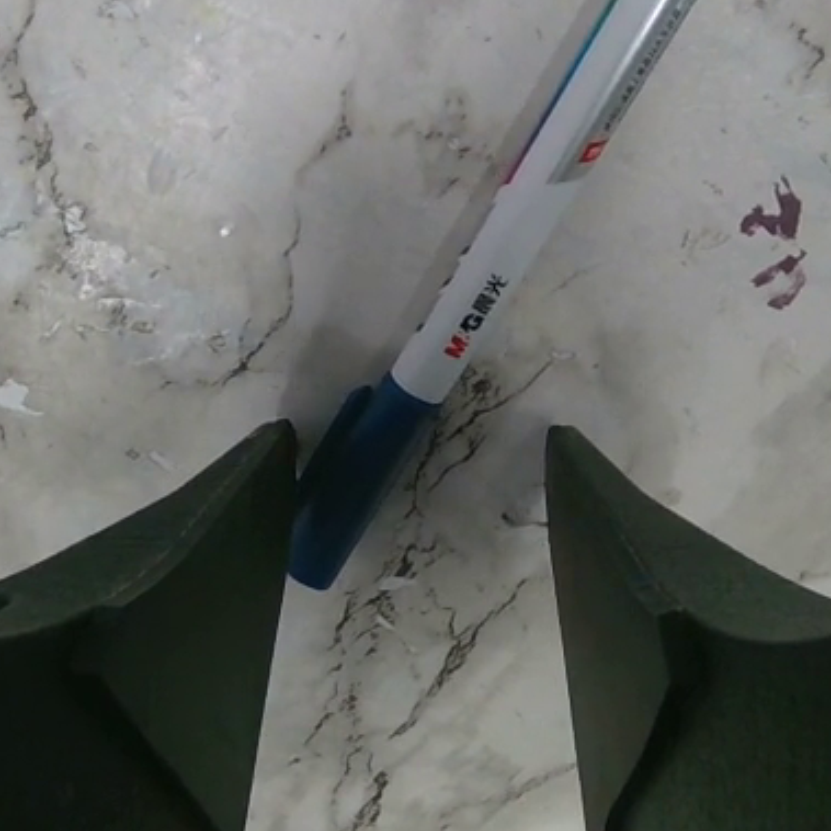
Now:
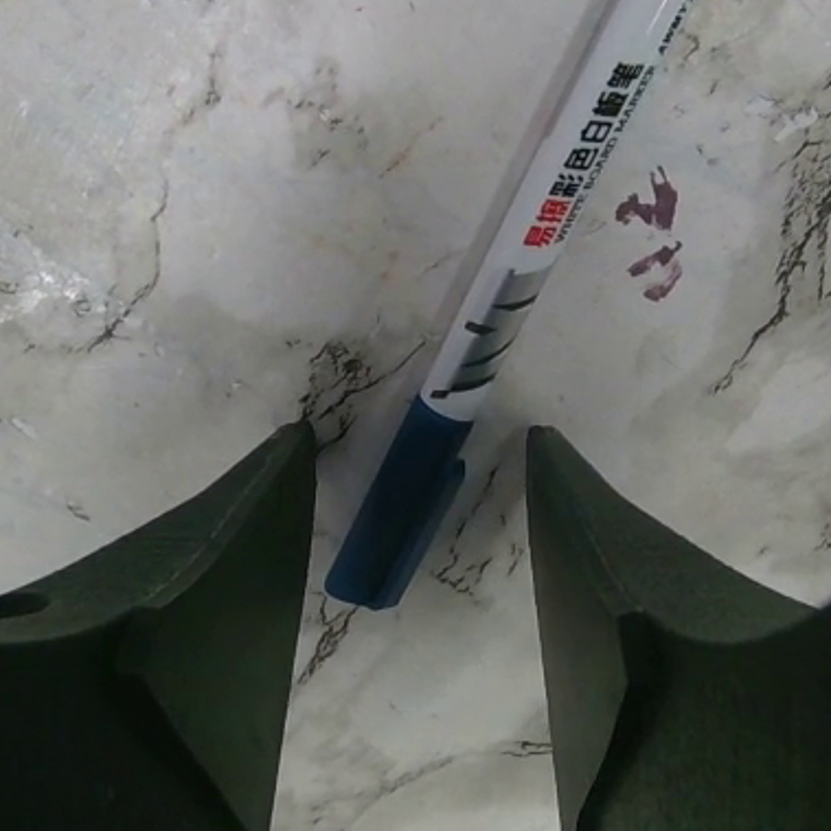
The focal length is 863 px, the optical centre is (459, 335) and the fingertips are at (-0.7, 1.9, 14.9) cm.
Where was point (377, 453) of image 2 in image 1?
[506, 471]
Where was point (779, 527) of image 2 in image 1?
out of view
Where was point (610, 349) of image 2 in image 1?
[735, 359]
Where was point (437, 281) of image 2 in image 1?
[564, 301]
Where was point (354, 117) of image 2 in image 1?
[482, 144]
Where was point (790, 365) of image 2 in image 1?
out of view
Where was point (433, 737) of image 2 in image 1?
[559, 743]
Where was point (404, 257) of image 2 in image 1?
[532, 279]
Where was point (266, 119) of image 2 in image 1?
[395, 151]
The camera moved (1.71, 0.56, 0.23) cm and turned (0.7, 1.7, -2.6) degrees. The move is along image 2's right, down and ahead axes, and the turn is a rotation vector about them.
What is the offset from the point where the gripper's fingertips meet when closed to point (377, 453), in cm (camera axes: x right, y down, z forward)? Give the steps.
In image 1: (506, 471)
Lens distortion: small
Without the rotation = (506, 471) rotated by (-0.7, -1.7, 2.6) degrees = (474, 483)
Parallax in x = 474 − 377 = 97 px
Pixels from centre = 474 − 459 = 15 px
Depth = (focal length × move right − pixels from centre × move ahead) / parallax = (863 × 1.71 − 15 × 0.23) / 97 = (1475.73 − 3.45) / 97 = 1472.28 / 97 = 15.2 cm
Right of the camera = (x − centre x) × depth / focal length = (377 − 459) × 15.2 / 863 = -1.4 cm
Down from the camera = (y − centre y) × depth / focal length = (453 − 335) × 15.2 / 863 = 2.1 cm
Offset = (right, down, depth) − fingertips = (-1.4, 2.1, 15.2) − (-0.7, 1.9, 14.9) = (-0.7, 0.2, 0.3) cm
Would the fingertips close on that exact spot? yes
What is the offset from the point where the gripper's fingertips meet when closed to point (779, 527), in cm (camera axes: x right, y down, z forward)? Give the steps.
In image 1: out of view, so can't triangulate
Depth ≈ 16.4 cm
Right of the camera = (x − centre x) × depth / focal length = (779 − 459) × 16.4 / 863 = 6.1 cm
Down from the camera = (y − centre y) × depth / focal length = (527 − 335) × 16.4 / 863 = 3.6 cm
Offset = (right, down, depth) − fingertips = (6.1, 3.6, 16.4) − (-0.7, 1.9, 14.9) = (6.8, 1.7, 1.5) cm
Would the fingertips close on that exact spot? no
